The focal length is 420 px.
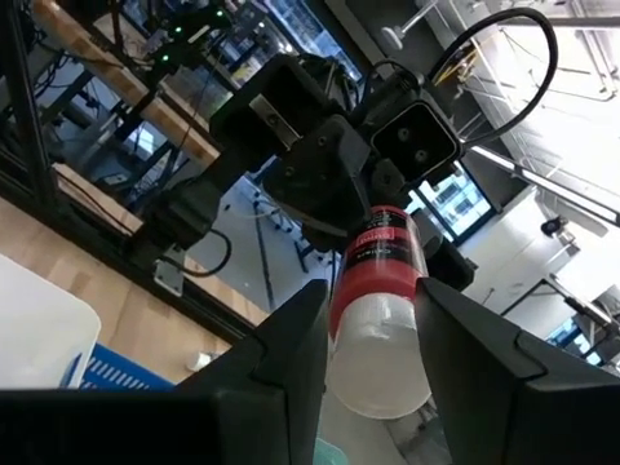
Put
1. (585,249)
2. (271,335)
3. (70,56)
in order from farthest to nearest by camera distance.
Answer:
1. (585,249)
2. (70,56)
3. (271,335)

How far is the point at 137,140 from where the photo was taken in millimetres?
2632

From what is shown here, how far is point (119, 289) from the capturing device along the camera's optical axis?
613mm

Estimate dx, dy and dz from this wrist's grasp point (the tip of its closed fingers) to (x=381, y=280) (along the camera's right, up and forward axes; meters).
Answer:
(0.002, 0.004, 0.014)

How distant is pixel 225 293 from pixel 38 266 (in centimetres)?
37.2

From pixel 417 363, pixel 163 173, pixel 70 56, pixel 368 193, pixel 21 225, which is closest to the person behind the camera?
pixel 417 363

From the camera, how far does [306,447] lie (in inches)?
3.03

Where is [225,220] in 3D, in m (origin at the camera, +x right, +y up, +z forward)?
(-0.764, 0.112, 3.920)

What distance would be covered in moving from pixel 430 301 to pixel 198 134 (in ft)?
5.182

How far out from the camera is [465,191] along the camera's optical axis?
15.986 feet

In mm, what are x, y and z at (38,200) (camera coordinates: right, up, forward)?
(-357, 42, 579)

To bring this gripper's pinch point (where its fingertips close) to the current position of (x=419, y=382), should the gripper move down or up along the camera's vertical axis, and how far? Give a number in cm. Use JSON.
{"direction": "down", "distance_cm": 2.0}

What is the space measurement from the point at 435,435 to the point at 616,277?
271.8 centimetres

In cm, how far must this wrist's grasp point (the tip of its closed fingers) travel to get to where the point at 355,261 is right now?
3.4

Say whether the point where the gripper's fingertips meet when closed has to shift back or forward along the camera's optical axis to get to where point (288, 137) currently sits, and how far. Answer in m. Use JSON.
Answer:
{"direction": "forward", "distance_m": 0.130}

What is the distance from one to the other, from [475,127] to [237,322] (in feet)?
16.357

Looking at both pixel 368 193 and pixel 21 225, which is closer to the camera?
pixel 368 193

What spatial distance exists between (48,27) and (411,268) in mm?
1609

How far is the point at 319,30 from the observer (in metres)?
4.061

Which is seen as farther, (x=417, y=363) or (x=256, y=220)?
(x=256, y=220)

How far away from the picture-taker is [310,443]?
0.266 ft

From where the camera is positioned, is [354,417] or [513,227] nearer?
[354,417]

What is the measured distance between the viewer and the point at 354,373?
10.7 cm

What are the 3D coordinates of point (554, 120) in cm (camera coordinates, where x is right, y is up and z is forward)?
(236.0, 107.7, 386.5)

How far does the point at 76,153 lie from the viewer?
2457mm

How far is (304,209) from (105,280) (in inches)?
19.18

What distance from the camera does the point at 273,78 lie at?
0.227 meters
